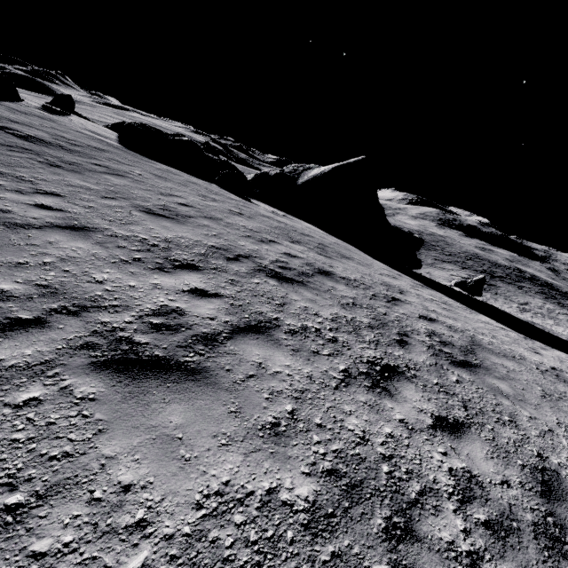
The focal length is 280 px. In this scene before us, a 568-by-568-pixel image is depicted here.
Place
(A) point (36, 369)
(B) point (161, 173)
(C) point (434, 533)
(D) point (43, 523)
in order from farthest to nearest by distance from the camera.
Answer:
1. (B) point (161, 173)
2. (A) point (36, 369)
3. (C) point (434, 533)
4. (D) point (43, 523)

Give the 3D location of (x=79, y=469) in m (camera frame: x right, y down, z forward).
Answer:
(-1.48, 1.34, 2.06)

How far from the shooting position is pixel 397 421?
140 inches

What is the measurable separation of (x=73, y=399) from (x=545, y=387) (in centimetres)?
817

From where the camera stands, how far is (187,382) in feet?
9.99

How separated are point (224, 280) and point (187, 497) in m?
3.92

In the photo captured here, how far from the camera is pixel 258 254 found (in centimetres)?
764

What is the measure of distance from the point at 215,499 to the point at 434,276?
45693 millimetres

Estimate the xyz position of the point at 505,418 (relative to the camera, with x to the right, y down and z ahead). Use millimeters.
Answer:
(3420, 2077, 4387)

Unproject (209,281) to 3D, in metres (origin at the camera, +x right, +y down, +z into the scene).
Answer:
(-1.39, -0.04, 5.34)

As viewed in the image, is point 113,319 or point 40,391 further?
point 113,319

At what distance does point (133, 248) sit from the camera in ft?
18.1

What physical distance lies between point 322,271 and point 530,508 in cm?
610

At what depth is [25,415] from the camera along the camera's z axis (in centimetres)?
226

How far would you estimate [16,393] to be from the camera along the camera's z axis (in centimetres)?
239

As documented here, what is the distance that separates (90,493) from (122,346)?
5.06ft

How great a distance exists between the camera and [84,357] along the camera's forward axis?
9.61 feet

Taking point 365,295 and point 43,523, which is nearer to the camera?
point 43,523

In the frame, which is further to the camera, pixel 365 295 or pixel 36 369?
pixel 365 295

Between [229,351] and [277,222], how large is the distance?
9.65 metres

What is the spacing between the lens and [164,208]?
8.56 metres

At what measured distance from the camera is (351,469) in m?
2.73

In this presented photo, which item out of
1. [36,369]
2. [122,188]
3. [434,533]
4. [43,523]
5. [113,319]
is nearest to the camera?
[43,523]
